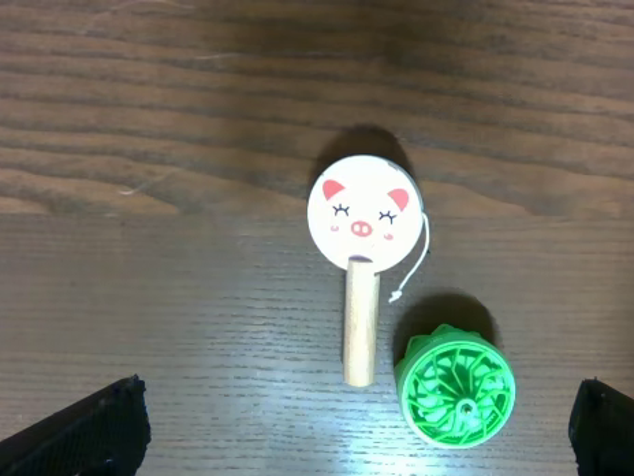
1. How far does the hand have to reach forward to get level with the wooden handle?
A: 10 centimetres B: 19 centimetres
A
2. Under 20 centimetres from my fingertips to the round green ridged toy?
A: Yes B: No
A
